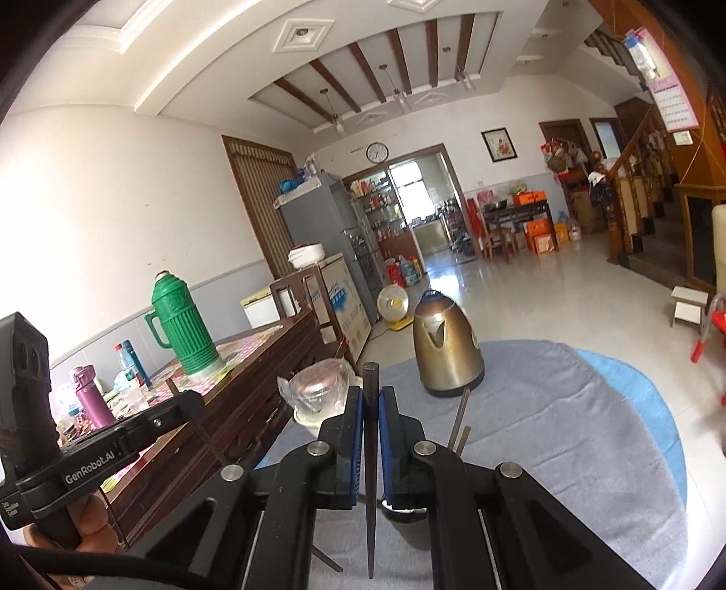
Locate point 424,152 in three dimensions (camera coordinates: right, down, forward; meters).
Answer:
(0.926, -2.700, 3.830)

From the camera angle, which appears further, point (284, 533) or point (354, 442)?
point (354, 442)

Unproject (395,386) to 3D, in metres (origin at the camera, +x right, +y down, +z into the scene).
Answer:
(0.077, 0.175, 0.725)

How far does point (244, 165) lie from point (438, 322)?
9.357 feet

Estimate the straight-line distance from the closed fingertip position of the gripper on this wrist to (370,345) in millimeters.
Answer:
2484

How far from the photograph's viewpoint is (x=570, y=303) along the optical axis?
1861mm

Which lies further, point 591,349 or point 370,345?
point 370,345

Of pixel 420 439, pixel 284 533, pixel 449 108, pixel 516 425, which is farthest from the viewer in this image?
pixel 449 108

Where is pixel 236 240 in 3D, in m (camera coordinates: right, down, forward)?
(-1.126, -0.692, 2.153)

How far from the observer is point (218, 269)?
1.898 metres

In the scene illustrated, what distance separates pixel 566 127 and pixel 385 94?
3191mm

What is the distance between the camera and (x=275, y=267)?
2610 mm

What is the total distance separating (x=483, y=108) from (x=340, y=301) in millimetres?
4003

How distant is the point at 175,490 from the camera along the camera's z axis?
1.232 feet

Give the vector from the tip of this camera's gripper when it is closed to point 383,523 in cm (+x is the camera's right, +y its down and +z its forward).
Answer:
(2.5, 27.9, 22.2)

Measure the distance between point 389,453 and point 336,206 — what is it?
299.1 cm

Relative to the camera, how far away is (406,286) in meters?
4.186

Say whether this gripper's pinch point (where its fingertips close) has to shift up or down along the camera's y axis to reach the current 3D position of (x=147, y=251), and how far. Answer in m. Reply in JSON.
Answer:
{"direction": "up", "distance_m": 0.463}

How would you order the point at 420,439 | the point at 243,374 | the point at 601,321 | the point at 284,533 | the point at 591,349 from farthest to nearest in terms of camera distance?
1. the point at 601,321
2. the point at 591,349
3. the point at 243,374
4. the point at 420,439
5. the point at 284,533

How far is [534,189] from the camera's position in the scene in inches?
141.73

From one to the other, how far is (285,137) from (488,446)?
13.293 ft

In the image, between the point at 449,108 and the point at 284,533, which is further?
the point at 449,108

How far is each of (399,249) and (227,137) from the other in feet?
10.378

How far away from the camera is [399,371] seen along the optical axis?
2.596 feet

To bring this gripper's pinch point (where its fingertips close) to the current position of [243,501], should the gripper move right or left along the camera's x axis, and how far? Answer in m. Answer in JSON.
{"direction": "left", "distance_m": 0.035}

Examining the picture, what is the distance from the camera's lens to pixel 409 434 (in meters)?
0.089

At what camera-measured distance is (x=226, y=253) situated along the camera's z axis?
6.589 feet
